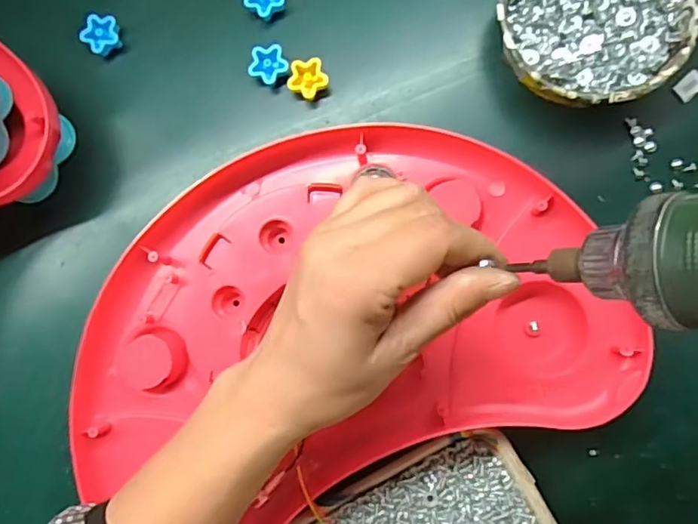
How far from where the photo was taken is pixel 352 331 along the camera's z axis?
0.218 m

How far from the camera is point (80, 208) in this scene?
0.405m

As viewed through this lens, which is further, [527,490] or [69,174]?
[69,174]

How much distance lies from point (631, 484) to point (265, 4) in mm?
399

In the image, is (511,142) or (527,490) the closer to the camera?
(527,490)

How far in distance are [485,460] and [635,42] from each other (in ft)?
0.896

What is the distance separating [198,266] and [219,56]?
6.10 inches

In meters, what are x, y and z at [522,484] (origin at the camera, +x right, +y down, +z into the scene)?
(0.106, 0.135, 0.339)

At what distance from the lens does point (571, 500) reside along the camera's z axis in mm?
362

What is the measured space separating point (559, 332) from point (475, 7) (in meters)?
0.227

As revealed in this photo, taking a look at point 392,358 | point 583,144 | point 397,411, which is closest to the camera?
point 392,358

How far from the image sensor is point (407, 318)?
0.233 m

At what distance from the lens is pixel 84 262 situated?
401mm

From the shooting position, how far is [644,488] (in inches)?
13.91

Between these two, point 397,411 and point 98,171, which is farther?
point 98,171

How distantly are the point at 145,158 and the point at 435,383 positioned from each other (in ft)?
0.833

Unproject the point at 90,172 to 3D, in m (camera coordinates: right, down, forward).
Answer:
(-0.187, -0.065, 0.403)

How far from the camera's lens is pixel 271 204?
13.95 inches

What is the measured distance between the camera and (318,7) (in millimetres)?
394

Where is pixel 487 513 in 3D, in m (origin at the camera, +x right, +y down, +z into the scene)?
(0.086, 0.156, 0.345)

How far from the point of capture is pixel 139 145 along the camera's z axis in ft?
1.305

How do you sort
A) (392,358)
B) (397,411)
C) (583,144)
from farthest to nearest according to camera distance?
1. (583,144)
2. (397,411)
3. (392,358)

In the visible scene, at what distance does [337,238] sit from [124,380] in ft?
0.675
